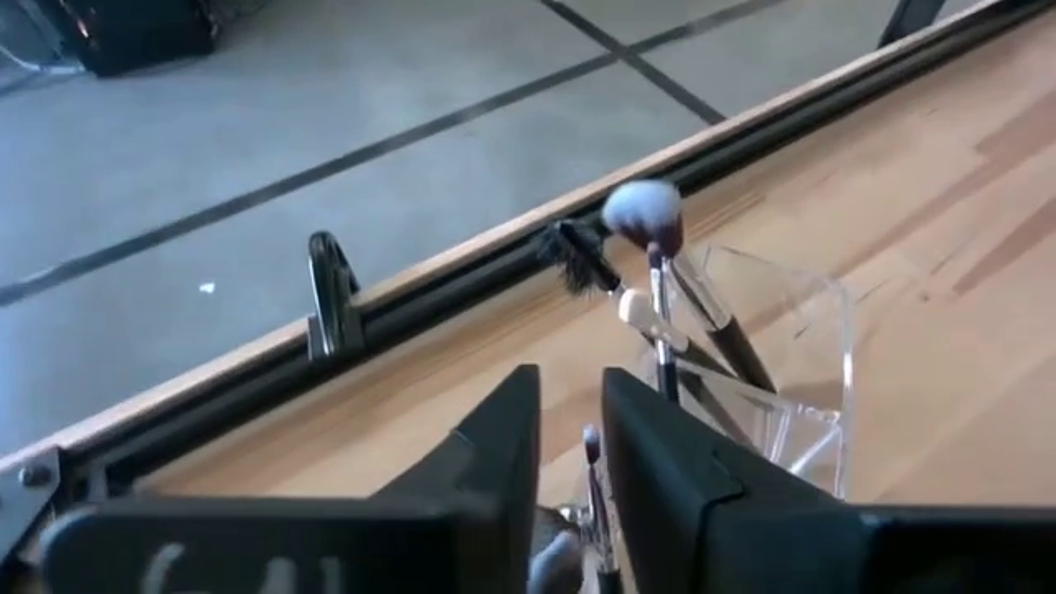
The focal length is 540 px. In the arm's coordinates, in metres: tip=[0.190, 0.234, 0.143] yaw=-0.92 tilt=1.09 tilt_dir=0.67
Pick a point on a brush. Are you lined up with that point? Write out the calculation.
Brush: at (644, 205)
Where the gripper would land if lowered vertically: (572, 583)
Error right in the image ≈ 0.025 m
Error up in the image ≈ 0.077 m
Image right, in the arm's axes = (cos(yaw), sin(yaw)) = (cos(-0.92), sin(-0.92)) = (0.606, -0.796)
Image up, in the arm's axes = (-sin(yaw), cos(yaw)) = (0.796, 0.606)
Move = error right × image right + error up × image up = 0.025 × (0.606, -0.796) + 0.077 × (0.796, 0.606) = (0.076, 0.027) m
New position = tip + move = (0.190, 0.234) + (0.076, 0.027) = (0.266, 0.261) m
Length of the move = √(0.076² + 0.027²) = 0.081 m
Lined up (within 0.02 m)? 0.081 ≥ 0.02, so no
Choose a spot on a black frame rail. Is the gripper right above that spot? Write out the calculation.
Black frame rail: at (86, 472)
Where the gripper would land if lowered vertically: (572, 583)
Error right in the image ≈ -0.207 m
Error up in the image ≈ 0.038 m
Image right, in the arm's axes = (cos(yaw), sin(yaw)) = (cos(-0.92), sin(-0.92)) = (0.606, -0.796)
Image up, in the arm's axes = (-sin(yaw), cos(yaw)) = (0.796, 0.606)
Move = error right × image right + error up × image up = -0.207 × (0.606, -0.796) + 0.038 × (0.796, 0.606) = (-0.095, 0.188) m
New position = tip + move = (0.190, 0.234) + (-0.095, 0.188) = (0.095, 0.422) m
Length of the move = √((-0.095)² + 0.188²) = 0.211 m
Lined up (within 0.02 m)? 0.211 ≥ 0.02, so no
